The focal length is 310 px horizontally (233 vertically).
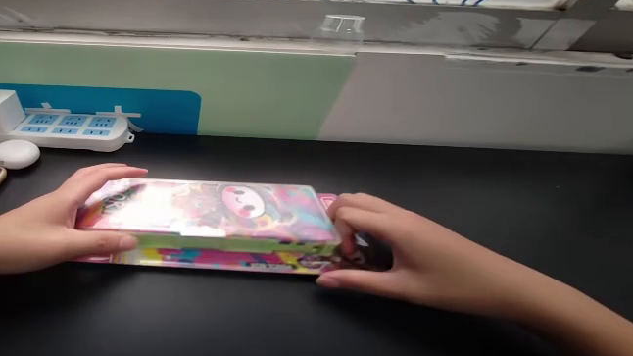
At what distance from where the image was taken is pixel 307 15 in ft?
1.309

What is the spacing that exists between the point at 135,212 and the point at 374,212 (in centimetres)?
20.1

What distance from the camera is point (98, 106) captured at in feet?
1.167

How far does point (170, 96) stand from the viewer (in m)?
0.380

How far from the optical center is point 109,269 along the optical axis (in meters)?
0.250

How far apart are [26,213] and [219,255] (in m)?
0.169

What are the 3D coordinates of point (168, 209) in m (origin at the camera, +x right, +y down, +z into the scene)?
(-0.126, 0.043, 0.271)

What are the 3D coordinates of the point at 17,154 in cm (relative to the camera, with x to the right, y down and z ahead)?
(-33.2, -2.0, 26.7)

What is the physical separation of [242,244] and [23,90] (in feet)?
1.253

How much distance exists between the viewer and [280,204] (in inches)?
12.74

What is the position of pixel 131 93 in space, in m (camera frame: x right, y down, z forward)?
(-0.239, -0.145, 0.359)

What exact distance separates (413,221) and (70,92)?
426 millimetres

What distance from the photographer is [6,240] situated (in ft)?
0.537

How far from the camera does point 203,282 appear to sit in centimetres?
27.8

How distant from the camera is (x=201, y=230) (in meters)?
0.268

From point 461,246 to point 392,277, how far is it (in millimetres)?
58

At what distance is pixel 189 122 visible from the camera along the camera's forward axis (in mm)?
425
